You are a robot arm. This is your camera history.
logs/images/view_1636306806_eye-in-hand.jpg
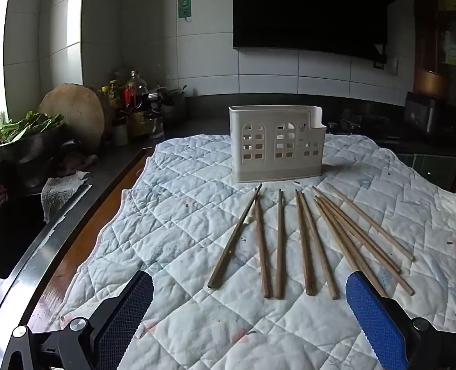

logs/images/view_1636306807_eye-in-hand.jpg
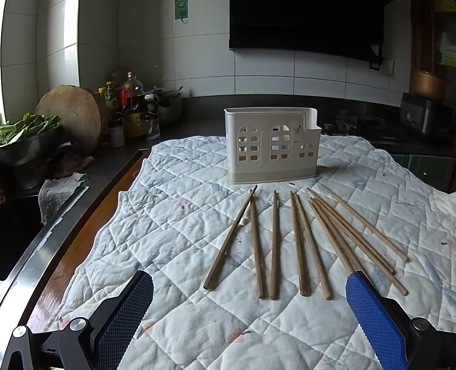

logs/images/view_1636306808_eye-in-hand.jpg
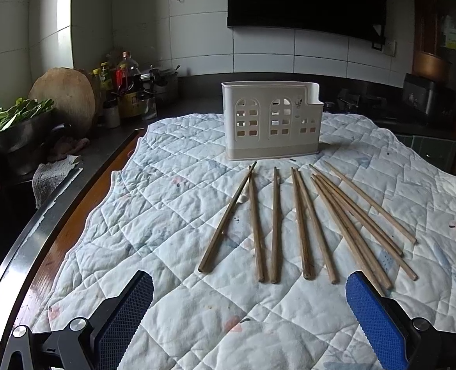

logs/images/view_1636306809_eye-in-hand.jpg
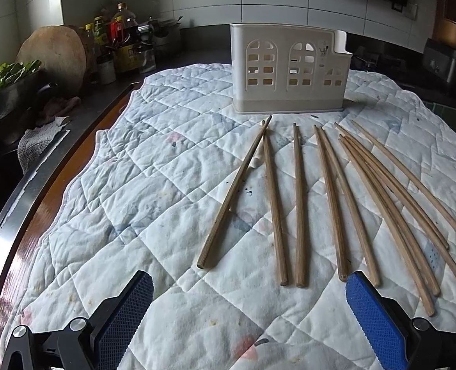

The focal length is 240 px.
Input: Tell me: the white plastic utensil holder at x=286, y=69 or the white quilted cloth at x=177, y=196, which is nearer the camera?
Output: I'd say the white quilted cloth.
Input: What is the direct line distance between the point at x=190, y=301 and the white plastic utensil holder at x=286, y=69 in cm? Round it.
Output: Just about 32 cm.
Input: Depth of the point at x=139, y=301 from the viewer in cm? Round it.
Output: The point at x=139, y=301 sits about 9 cm away.
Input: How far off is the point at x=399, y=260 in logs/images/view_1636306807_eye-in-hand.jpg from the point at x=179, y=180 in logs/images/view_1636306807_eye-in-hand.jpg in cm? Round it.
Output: Roughly 44 cm in a straight line.
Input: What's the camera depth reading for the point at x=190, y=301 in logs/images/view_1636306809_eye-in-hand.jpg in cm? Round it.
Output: Estimated at 15 cm.
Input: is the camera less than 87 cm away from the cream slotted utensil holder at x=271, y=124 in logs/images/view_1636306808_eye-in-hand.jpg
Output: yes
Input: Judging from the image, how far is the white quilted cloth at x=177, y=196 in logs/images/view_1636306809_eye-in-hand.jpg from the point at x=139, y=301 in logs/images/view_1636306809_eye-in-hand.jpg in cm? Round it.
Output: Roughly 15 cm.
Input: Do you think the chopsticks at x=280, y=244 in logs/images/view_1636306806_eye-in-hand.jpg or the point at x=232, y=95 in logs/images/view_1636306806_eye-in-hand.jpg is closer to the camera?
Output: The chopsticks at x=280, y=244 in logs/images/view_1636306806_eye-in-hand.jpg is nearer the lens.
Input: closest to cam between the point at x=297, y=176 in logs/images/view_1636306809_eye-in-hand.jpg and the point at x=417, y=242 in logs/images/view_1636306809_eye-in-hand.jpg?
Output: Going with the point at x=417, y=242 in logs/images/view_1636306809_eye-in-hand.jpg.
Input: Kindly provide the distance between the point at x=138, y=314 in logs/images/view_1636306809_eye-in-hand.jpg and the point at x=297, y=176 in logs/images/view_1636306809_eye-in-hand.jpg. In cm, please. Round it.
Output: About 19 cm apart.
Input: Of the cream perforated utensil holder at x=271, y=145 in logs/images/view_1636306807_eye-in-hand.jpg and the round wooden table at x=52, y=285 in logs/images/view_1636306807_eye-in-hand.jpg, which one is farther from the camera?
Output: The cream perforated utensil holder is deeper.
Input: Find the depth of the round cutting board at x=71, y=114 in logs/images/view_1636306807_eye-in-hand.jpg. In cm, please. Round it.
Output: About 70 cm.
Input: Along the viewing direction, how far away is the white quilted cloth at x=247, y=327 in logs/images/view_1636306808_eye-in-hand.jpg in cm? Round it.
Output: 18 cm.
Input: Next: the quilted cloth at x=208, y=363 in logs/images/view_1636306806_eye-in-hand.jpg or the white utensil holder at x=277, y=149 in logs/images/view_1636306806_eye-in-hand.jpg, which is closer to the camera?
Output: The quilted cloth is nearer the lens.
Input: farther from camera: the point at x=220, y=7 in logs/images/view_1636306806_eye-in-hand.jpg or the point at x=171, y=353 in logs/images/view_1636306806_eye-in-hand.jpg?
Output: The point at x=220, y=7 in logs/images/view_1636306806_eye-in-hand.jpg, by depth.
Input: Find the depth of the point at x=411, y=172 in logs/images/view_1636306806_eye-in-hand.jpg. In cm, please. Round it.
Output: It's 49 cm away.
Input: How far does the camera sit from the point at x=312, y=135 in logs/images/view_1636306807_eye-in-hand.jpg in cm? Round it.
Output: It's 45 cm away.
